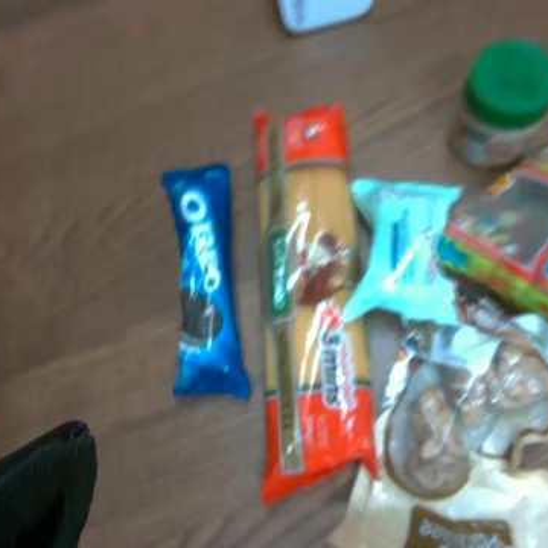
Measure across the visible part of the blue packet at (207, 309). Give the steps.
Actual span ≈ 18.2 cm
Edges: (199, 168), (212, 393)
Span in the image = sqrt((212 - 199)^2 + (393 - 168)^2) = 225 px
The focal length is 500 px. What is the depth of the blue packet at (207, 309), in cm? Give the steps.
Depth = focal length * actual span / span in the image = 500 * 18.2 / 225 = 40.4 cm
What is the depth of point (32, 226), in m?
0.45
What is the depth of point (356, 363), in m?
0.35
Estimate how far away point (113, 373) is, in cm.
40.3
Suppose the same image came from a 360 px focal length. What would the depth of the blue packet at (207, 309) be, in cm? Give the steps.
Depth = focal length * actual span / span in the image = 360 * 18.2 / 225 = 29.1 cm
